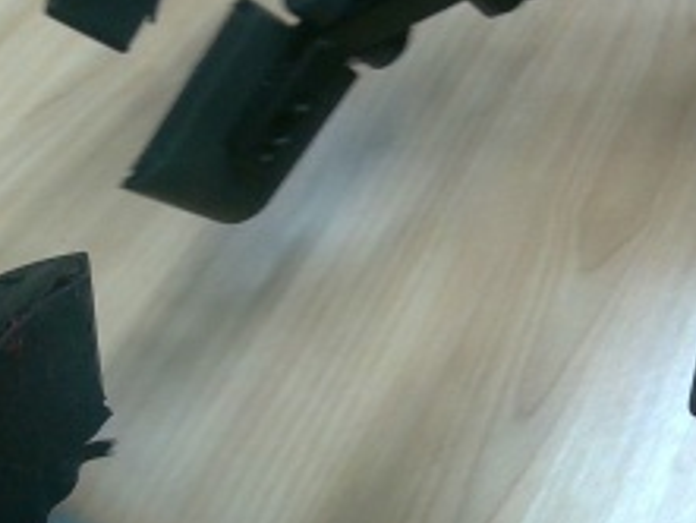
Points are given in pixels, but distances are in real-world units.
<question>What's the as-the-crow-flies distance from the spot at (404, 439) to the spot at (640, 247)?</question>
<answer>Approximately 10.9 cm.</answer>
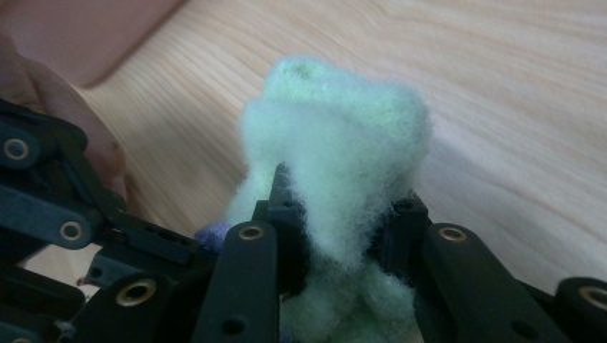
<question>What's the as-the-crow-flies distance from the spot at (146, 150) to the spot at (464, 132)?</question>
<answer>Approximately 17.7 cm.</answer>
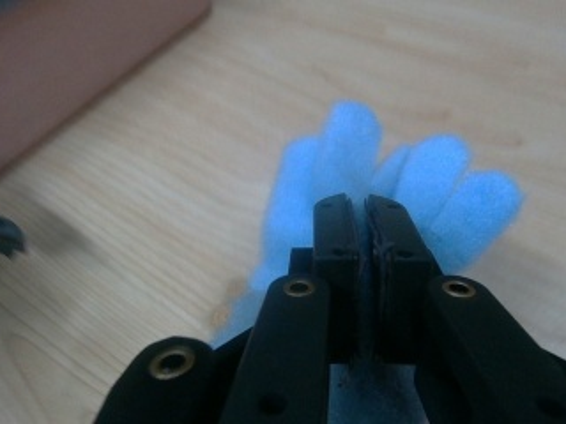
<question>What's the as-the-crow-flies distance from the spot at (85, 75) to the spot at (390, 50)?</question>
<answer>Approximately 20.2 cm.</answer>
